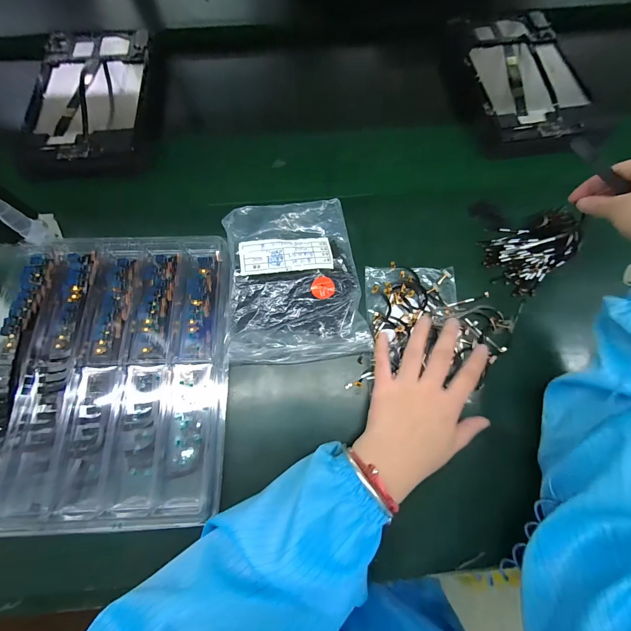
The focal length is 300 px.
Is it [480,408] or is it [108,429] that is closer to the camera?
[108,429]

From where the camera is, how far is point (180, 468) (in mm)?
261

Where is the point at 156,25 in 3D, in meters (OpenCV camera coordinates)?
(-0.390, -0.713, 0.735)

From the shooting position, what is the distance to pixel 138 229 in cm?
42.9

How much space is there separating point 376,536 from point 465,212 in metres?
0.35

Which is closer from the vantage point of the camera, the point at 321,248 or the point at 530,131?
the point at 321,248

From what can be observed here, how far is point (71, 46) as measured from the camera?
0.44 m

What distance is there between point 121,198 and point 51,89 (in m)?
0.19

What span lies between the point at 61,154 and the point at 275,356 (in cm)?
37.2

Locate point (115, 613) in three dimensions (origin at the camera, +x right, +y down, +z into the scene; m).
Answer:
(-0.125, 0.187, 0.188)

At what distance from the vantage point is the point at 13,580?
0.31 metres

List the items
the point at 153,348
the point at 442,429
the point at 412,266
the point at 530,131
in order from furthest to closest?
the point at 530,131
the point at 412,266
the point at 153,348
the point at 442,429

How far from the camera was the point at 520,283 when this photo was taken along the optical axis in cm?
33.1

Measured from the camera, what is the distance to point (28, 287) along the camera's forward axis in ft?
0.99

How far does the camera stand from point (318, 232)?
1.096 ft

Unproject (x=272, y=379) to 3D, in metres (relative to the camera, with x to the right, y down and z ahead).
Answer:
(-0.043, 0.064, 0.301)

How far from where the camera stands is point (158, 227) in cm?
45.3

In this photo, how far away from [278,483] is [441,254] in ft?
0.95

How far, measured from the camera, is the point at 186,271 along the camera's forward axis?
1.067 ft

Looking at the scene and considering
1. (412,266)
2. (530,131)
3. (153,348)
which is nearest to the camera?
(153,348)

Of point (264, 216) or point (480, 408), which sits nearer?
point (480, 408)

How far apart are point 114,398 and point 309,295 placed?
0.676 feet

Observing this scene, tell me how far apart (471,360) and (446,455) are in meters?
0.09
